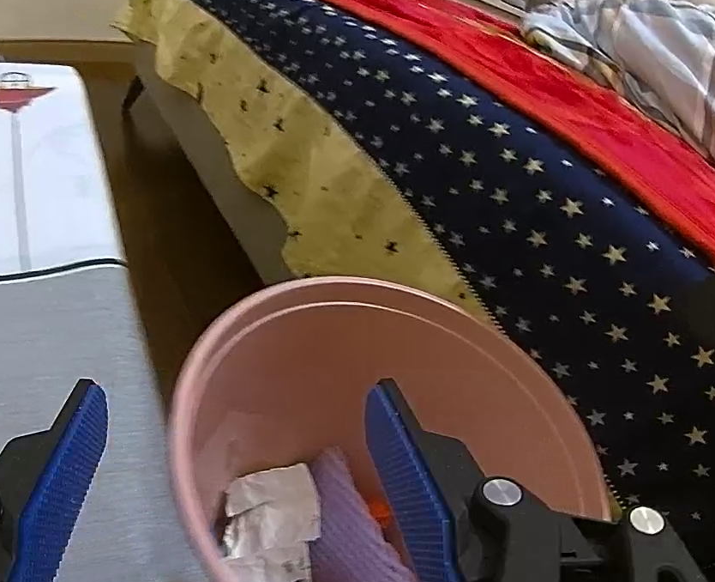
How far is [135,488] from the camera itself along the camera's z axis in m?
0.176

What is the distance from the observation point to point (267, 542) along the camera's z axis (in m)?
0.362

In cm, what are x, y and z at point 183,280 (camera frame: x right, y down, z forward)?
(-28.6, -1.7, 83.8)

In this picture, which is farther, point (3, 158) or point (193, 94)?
point (193, 94)

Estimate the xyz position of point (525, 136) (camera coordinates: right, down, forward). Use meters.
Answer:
(0.119, -0.101, 0.341)

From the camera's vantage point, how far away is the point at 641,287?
277mm

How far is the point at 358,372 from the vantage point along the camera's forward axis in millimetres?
372

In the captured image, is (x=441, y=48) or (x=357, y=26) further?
(x=357, y=26)

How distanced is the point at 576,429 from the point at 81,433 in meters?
0.299

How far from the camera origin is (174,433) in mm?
205

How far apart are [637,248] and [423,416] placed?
19.2 centimetres

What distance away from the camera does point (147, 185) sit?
3.298 feet

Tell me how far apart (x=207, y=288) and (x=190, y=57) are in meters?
0.377

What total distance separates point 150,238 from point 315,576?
69.8cm

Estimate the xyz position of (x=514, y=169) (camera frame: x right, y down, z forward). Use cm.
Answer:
(10.8, -7.8, 33.9)

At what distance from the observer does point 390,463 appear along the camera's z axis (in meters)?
0.103

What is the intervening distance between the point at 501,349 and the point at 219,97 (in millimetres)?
531

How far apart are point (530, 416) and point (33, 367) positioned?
0.297 m

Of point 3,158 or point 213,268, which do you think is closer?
point 3,158

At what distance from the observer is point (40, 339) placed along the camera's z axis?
20.9cm

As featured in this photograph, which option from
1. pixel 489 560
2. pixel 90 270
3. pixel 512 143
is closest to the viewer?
pixel 489 560

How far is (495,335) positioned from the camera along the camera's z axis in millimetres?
349

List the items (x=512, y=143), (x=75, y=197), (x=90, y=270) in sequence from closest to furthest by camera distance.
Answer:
(x=90, y=270), (x=75, y=197), (x=512, y=143)
